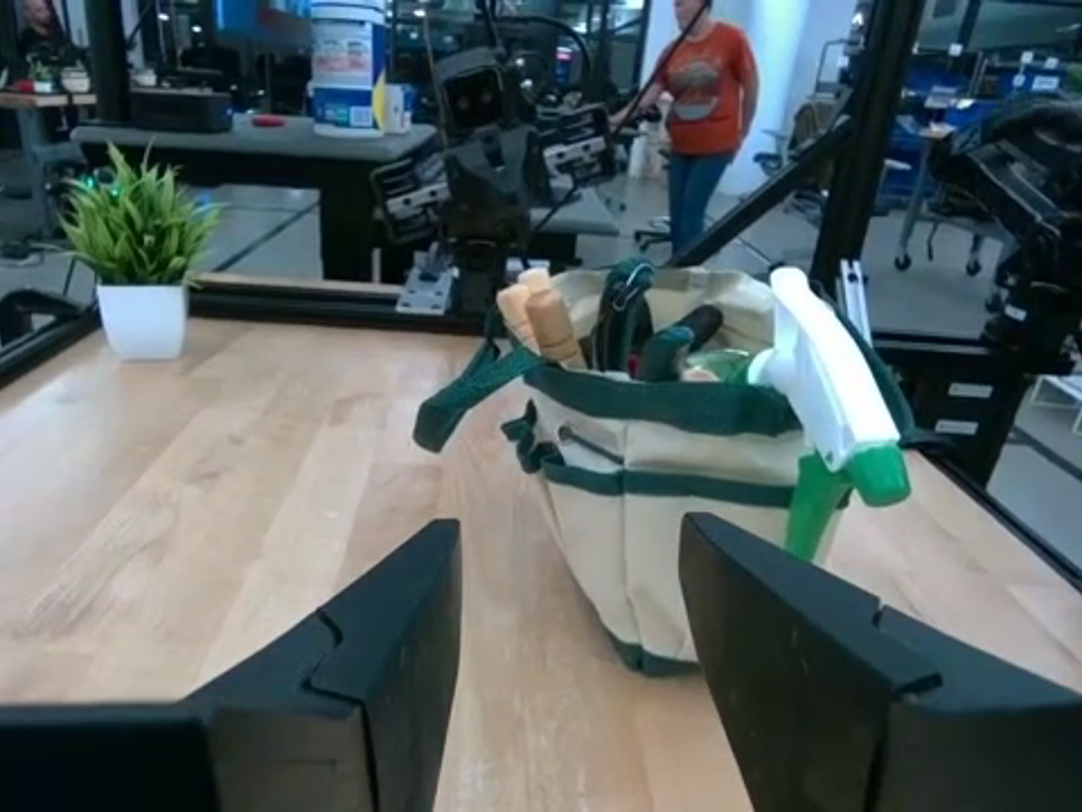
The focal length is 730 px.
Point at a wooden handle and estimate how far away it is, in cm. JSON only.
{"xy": [548, 314], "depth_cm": 28.8}
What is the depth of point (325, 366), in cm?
64.4
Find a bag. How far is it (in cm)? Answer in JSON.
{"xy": [643, 452], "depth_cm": 27.8}
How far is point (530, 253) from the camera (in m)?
1.078
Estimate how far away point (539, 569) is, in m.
0.400
